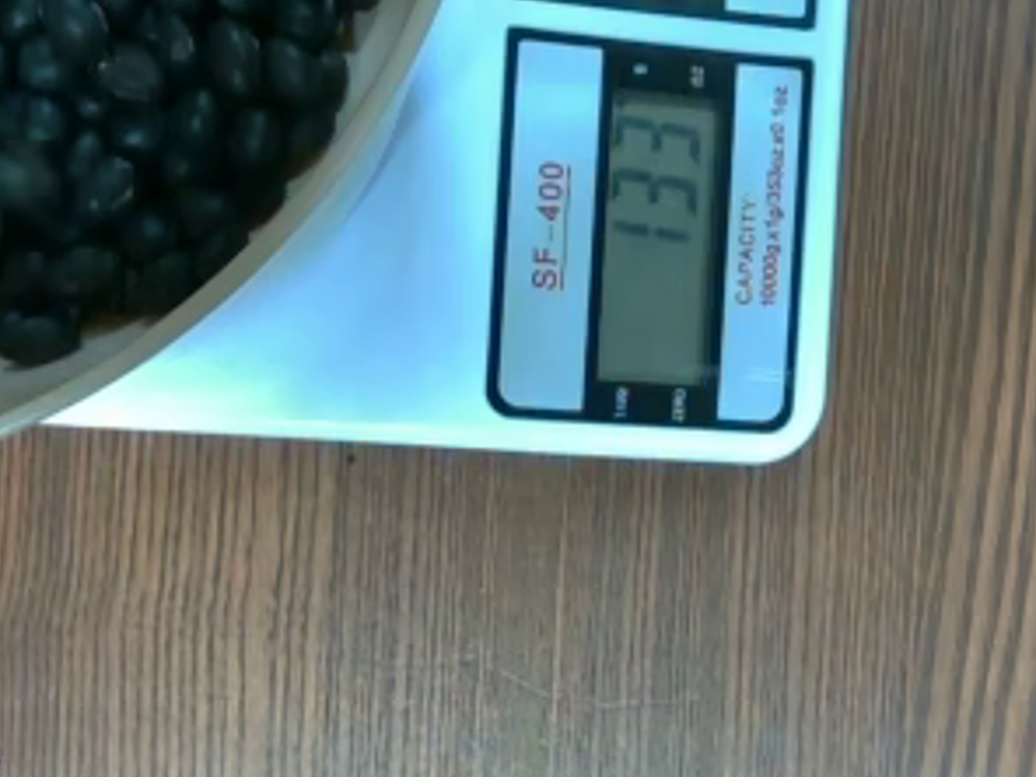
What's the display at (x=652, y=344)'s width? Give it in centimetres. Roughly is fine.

roughly 2 centimetres

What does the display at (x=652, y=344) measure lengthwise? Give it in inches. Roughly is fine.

It's 2 inches long.

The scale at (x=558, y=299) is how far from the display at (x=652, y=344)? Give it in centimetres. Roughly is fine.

2 centimetres

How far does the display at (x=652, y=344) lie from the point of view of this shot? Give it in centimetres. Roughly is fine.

I'd estimate 20 centimetres.

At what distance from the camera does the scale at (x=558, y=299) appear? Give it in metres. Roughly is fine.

Approximately 0.20 metres.

